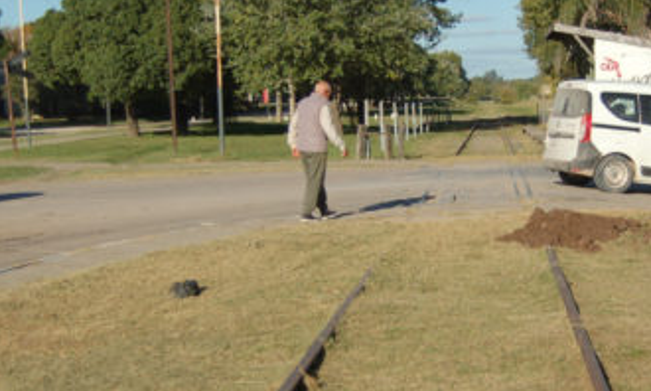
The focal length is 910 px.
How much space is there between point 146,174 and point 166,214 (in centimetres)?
937

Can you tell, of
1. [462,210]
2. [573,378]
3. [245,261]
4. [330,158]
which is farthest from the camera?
[330,158]

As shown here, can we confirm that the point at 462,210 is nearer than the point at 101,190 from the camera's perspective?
Yes

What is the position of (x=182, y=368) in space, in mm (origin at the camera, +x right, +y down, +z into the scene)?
(-968, 1174, 6391)

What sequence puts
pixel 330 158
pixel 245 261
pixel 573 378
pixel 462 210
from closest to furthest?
pixel 573 378 < pixel 245 261 < pixel 462 210 < pixel 330 158

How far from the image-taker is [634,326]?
7.15 meters

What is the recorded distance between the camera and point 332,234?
40.1 feet

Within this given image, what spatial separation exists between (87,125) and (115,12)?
103 ft

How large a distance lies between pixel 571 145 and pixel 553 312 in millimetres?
9880

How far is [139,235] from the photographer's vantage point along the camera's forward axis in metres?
13.2

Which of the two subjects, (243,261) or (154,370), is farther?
(243,261)

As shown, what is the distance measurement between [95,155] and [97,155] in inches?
4.4

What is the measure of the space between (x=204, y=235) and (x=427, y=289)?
192 inches

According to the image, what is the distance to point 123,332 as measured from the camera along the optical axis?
7.55 m

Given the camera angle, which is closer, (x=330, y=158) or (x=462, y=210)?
(x=462, y=210)

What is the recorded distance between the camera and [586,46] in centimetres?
2496

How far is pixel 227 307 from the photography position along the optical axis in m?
8.35

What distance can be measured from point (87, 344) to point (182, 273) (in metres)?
2.83

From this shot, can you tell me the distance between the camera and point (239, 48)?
35.5 metres

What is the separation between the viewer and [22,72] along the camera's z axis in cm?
3166

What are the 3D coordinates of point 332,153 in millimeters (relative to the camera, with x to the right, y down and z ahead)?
(246, -1436, 30785)

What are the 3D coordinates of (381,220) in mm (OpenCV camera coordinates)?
(843, 365, 13598)

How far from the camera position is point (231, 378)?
19.9ft
